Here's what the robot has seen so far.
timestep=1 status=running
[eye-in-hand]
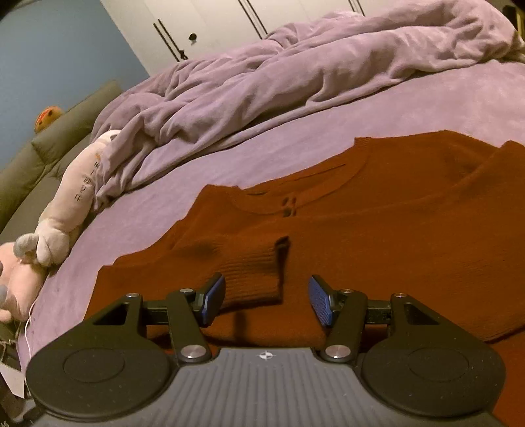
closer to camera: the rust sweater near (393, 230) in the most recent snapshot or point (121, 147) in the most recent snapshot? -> The rust sweater near (393, 230) in the most recent snapshot.
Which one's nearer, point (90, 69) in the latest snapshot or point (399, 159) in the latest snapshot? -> Point (399, 159) in the latest snapshot.
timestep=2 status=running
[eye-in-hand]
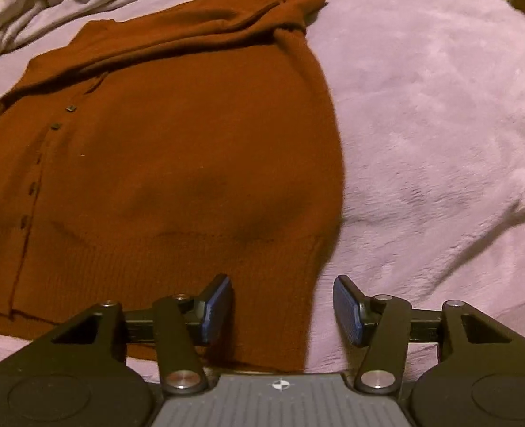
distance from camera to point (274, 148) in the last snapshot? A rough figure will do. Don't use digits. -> Nineteen centimetres.
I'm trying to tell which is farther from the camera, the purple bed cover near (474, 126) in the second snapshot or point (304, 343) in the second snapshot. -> The purple bed cover near (474, 126) in the second snapshot.
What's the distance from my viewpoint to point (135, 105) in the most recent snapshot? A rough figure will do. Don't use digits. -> Twenty-six centimetres.
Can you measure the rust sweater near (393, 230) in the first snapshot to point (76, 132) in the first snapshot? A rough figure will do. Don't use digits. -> One hundred seventy-four centimetres.
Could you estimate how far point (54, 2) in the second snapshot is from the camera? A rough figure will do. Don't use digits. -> Sixty-three centimetres.
